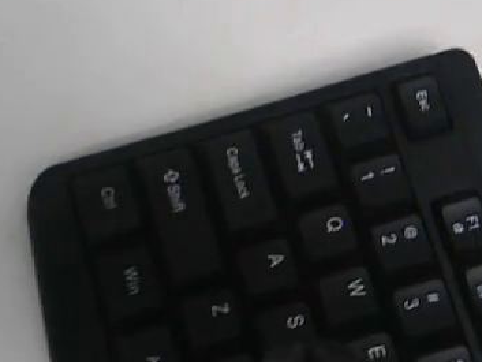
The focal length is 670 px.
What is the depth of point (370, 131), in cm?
19.2
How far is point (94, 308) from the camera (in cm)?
19.0
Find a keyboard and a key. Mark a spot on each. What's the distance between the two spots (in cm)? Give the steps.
Keyboard: pixel (354, 212), depth ≈ 18.9 cm
Key: pixel (168, 174), depth ≈ 19.3 cm
Difference across the image ≈ 5.4 cm
Depth difference = 19.3 - 18.9 = 0.4 cm
Total distance = sqrt(difference across the image^2 + depth difference^2) = sqrt(5.4^2 + 0.4^2) = 5.4 cm
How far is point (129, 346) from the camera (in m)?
0.18
